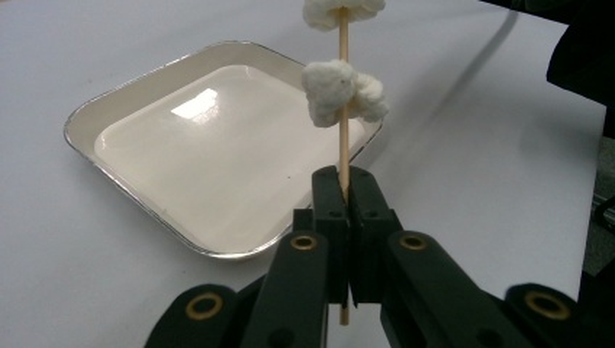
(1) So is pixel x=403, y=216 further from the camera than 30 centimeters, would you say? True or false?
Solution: false
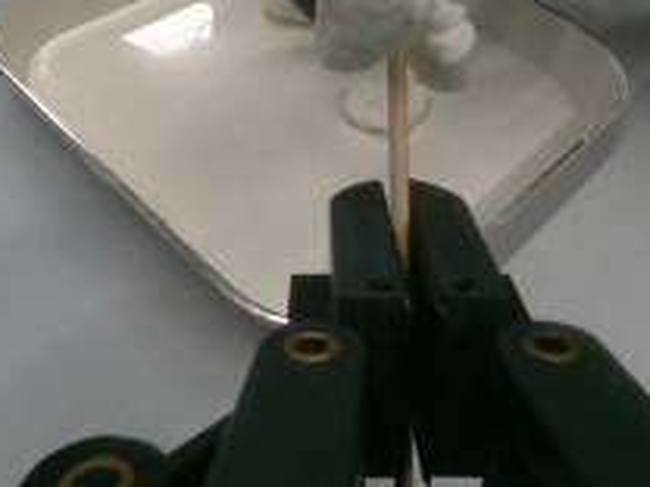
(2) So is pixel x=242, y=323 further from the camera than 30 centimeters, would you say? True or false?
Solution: false
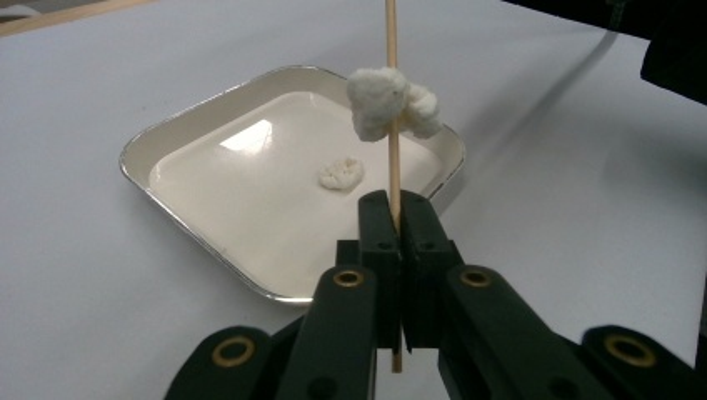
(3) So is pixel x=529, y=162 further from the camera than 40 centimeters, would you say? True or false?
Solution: false
